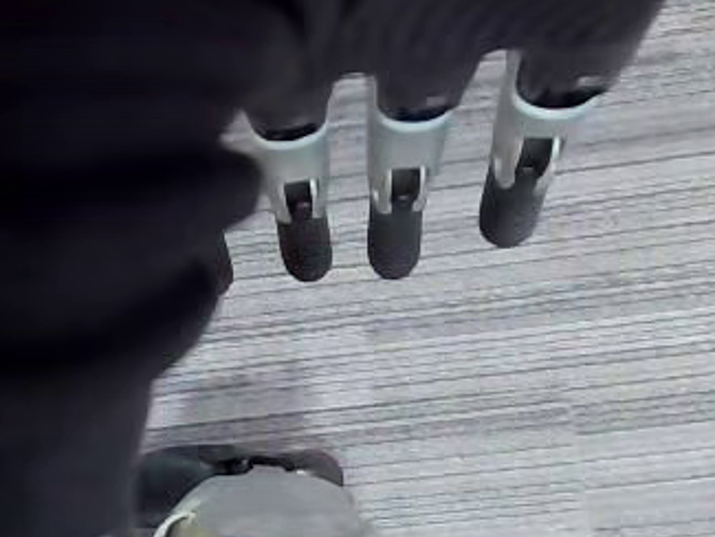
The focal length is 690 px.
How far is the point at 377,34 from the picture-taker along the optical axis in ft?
0.28

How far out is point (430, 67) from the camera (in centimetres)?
9.8

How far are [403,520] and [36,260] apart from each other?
0.58m

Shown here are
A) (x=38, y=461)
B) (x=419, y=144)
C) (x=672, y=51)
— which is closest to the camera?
(x=38, y=461)

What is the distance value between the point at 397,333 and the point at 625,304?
201 mm

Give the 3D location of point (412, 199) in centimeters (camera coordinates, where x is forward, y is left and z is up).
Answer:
(18.4, -1.3, 1.7)

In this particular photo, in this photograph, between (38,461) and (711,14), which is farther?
(711,14)

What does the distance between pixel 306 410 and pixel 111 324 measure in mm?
563

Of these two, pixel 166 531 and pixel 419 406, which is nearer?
pixel 166 531

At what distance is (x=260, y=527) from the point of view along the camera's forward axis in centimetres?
28.5

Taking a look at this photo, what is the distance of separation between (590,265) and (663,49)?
0.21 meters

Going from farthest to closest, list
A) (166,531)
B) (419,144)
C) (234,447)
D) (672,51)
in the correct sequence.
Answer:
(672,51) > (234,447) > (166,531) > (419,144)

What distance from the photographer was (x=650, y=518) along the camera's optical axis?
60.1cm

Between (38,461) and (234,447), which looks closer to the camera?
(38,461)

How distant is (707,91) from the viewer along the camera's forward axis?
0.71 meters

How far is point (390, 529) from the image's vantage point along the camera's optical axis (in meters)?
0.58

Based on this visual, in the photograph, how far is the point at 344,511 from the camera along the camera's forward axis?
30.9cm

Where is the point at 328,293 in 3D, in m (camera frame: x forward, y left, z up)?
(0.638, 0.026, -0.023)

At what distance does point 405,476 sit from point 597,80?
1.719ft

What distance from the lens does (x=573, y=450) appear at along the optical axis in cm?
61.3

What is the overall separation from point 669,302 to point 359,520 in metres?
0.45

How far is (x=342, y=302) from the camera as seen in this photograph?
2.061 ft

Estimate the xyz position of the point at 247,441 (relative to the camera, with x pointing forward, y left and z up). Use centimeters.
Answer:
(59.2, 9.6, -15.2)
